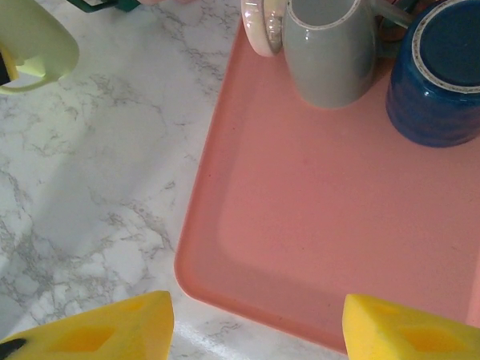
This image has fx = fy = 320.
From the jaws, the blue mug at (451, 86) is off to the right as seen in the photo.
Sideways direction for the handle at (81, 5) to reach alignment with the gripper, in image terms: right.
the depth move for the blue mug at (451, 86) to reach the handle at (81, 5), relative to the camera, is farther
